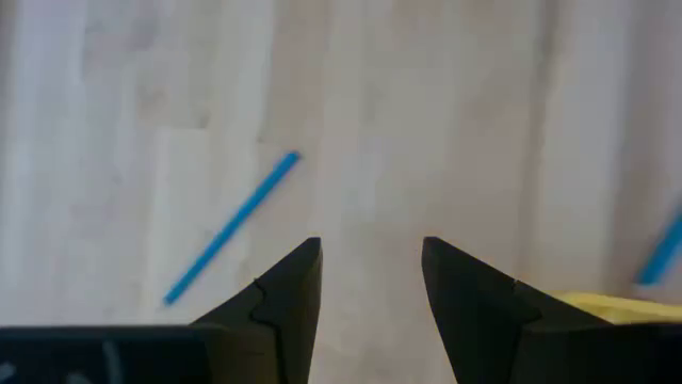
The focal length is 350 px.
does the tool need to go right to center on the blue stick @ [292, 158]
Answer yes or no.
no

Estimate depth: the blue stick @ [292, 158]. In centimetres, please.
26.1 centimeters or so.

